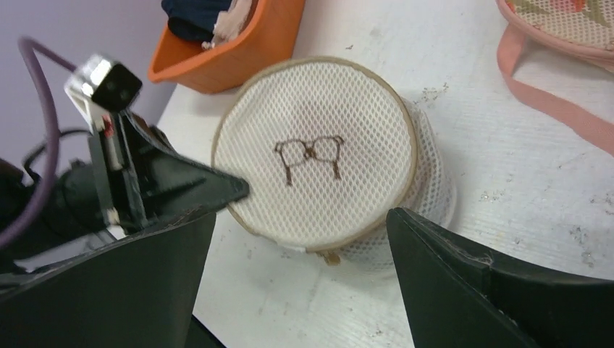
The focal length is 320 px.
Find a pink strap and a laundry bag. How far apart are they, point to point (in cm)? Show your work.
Pink strap: pixel (594, 128), depth ~ 23.7 cm
Laundry bag: pixel (323, 138), depth ~ 24.4 cm
Offset across the image ~ 20.7 cm
Depth offset = 24.4 - 23.7 = 0.7 cm
Distance = sqrt(offset across the image**2 + depth offset**2) = sqrt(20.7**2 + 0.7**2) = 20.7 cm
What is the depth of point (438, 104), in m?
0.328
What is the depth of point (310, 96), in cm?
25.3
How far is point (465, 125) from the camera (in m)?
0.304
